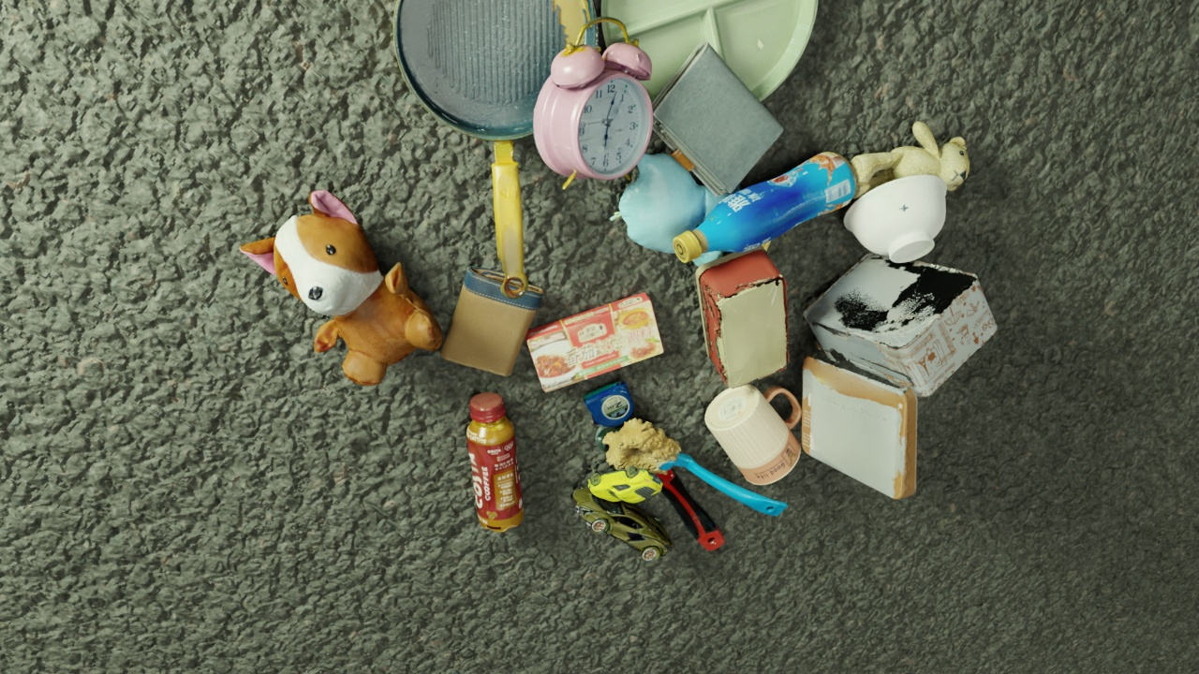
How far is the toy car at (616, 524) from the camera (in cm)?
111.3
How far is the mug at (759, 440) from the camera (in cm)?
109.0
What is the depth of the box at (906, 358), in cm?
99.5
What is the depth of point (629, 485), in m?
1.046
